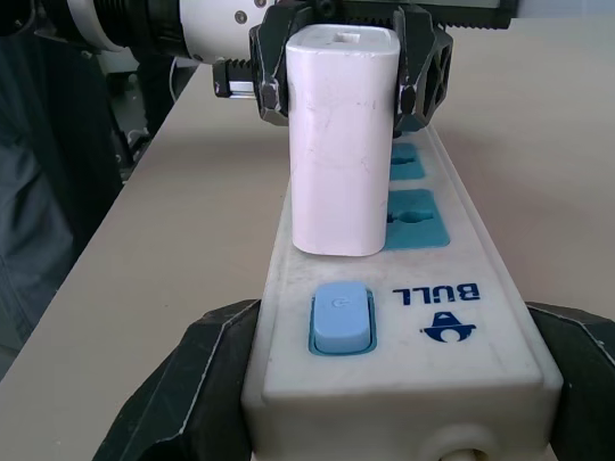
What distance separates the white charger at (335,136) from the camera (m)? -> Estimated at 0.094 m.
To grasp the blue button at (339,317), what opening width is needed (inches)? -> Best guess: 0.5 in.
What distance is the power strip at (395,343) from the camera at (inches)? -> The power strip at (395,343) sits about 3.2 in away.
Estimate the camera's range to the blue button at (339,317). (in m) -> About 0.084 m.
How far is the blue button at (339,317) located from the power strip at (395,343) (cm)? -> 1.1 cm
